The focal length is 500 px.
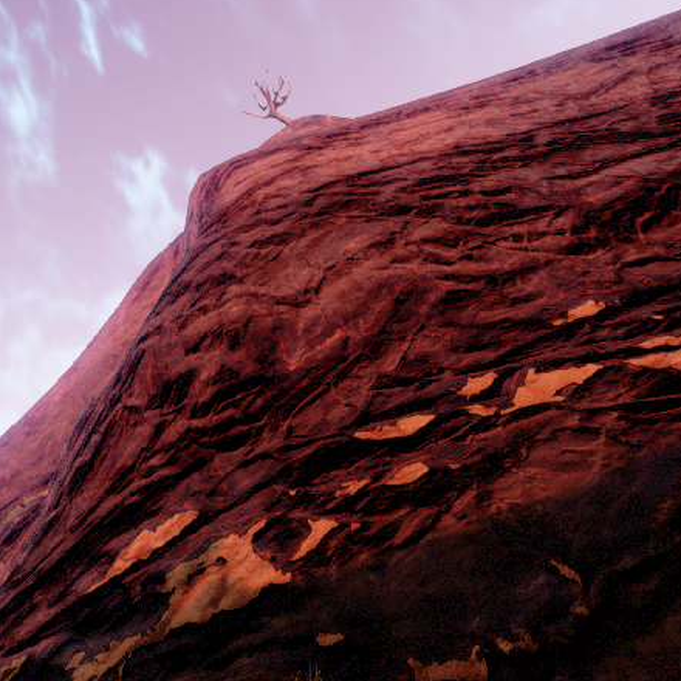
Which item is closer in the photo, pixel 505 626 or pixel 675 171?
pixel 505 626

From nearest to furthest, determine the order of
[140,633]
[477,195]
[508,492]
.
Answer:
1. [508,492]
2. [140,633]
3. [477,195]

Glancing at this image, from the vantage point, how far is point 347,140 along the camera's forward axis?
30.2 ft

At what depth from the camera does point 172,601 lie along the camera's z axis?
2.17 m

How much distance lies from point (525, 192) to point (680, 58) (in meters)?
5.92

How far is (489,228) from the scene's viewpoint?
457 cm

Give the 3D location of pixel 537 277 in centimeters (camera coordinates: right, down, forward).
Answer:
(151, -48, 378)

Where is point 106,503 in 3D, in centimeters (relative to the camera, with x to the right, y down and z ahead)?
(-198, 138, 421)

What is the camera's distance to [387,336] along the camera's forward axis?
397 cm

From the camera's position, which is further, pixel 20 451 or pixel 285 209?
pixel 20 451

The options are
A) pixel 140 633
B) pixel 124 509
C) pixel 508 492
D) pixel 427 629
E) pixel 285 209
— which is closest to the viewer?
pixel 427 629

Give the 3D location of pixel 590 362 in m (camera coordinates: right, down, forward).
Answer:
(1.25, 0.11, 2.46)

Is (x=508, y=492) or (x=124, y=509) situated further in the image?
(x=124, y=509)

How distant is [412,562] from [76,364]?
19.0 metres

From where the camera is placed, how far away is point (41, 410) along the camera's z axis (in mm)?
17406

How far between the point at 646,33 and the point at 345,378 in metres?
11.1

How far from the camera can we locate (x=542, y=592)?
1308 millimetres

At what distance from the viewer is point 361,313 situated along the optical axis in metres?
4.32

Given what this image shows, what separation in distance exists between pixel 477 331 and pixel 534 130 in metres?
4.89

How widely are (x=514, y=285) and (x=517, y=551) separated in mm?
2703

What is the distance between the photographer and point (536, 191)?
15.8 feet

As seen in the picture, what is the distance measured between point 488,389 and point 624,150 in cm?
409

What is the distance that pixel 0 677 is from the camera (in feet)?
8.45
